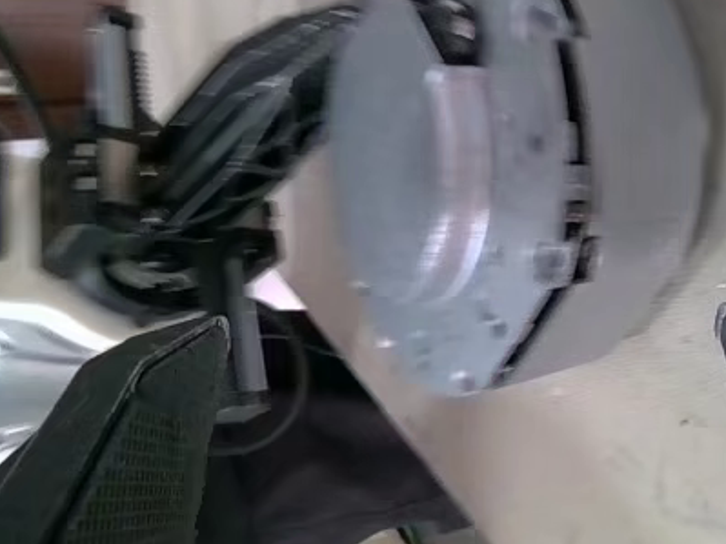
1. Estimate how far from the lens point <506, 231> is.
Relative to the camera, point <506, 231> sits at a depth of 10.8 centimeters.
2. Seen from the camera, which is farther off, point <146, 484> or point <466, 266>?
In terms of distance to the camera, between point <146, 484> and point <466, 266> the larger belongs to point <466, 266>.
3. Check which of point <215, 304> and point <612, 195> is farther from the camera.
Comparing point <215, 304> with point <612, 195>, the object at greater depth is point <215, 304>.
